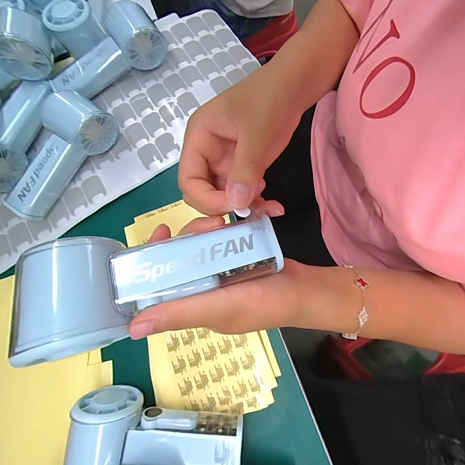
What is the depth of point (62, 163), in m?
0.277
